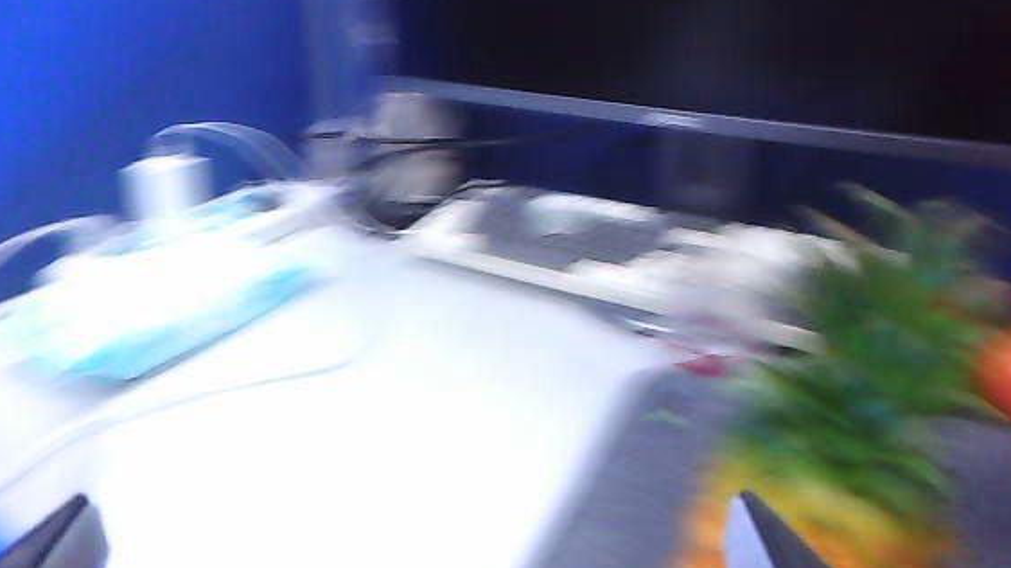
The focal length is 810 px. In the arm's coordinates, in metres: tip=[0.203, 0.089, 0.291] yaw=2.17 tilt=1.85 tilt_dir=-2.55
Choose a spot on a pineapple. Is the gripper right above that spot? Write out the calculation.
Pineapple: at (830, 437)
Spot straight below the gripper: below the image
Offset right in the image ~ 0.134 m
Offset up in the image ~ 0.202 m
Image right, in the arm's axes = (cos(yaw), sin(yaw)) = (cos(2.17), sin(2.17)) = (-0.564, 0.826)
Image up, in the arm's axes = (-sin(yaw), cos(yaw)) = (-0.826, -0.564)
Move = offset right * image right + offset up * image up = 0.134 * (-0.564, 0.826) + 0.202 * (-0.826, -0.564) = (-0.242, -0.003) m
New position = tip + move = (0.203, 0.089) + (-0.242, -0.003) = (-0.039, 0.086) m
Length of the move = sqrt((-0.242)**2 + (-0.003)**2) = 0.242 m
Lined up (within 0.02 m)? 0.242 >= 0.02, so no
